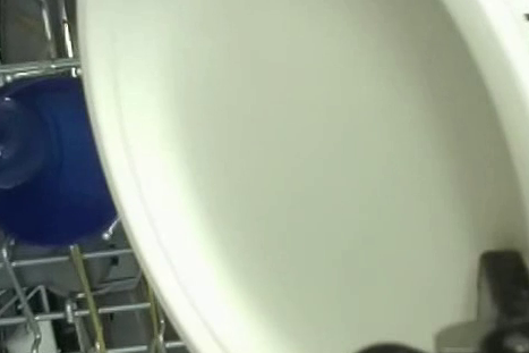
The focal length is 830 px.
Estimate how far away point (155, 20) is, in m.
0.23
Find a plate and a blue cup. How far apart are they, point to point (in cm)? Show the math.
Plate: at (314, 78), depth ≈ 20.2 cm
Blue cup: at (37, 158), depth ≈ 36.6 cm
Offset in the image plane ≈ 13.1 cm
Depth offset = 36.6 - 20.2 = 16.4 cm
Total distance = √(offset in the image plane² + depth offset²) = √(13.1² + 16.4²) = 21.0 cm
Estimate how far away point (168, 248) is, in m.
0.26
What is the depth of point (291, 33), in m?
0.20
